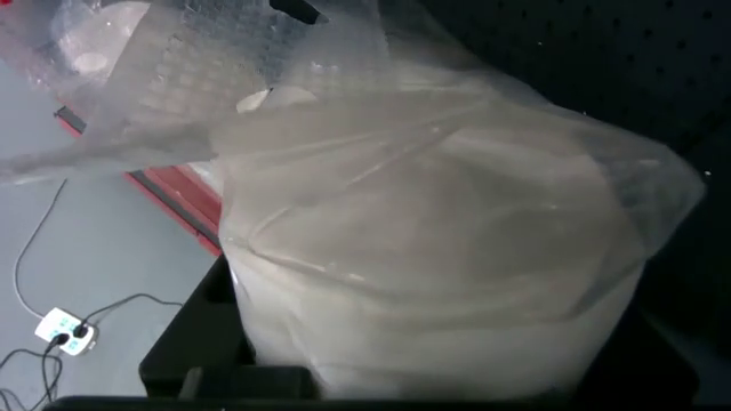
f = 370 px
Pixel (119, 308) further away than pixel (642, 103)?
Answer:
Yes
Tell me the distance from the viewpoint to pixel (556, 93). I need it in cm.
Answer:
37 centimetres
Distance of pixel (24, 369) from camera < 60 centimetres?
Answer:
No
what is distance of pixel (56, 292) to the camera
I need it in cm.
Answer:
126 centimetres
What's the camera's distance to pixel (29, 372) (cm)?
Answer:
117 centimetres
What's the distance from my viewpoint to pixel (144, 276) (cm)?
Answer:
134 centimetres
